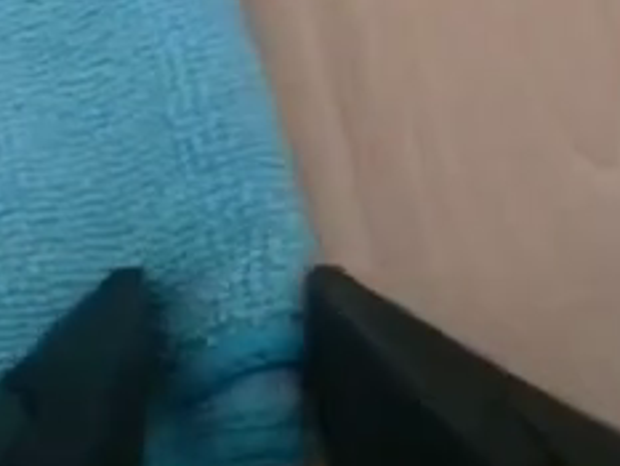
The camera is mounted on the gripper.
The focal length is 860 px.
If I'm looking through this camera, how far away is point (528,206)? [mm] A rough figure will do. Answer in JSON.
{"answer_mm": 112}

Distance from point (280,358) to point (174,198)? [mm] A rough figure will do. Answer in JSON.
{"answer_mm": 25}

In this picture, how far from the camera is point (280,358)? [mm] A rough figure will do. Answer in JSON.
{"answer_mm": 106}

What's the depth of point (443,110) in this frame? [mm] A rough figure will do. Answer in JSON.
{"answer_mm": 116}

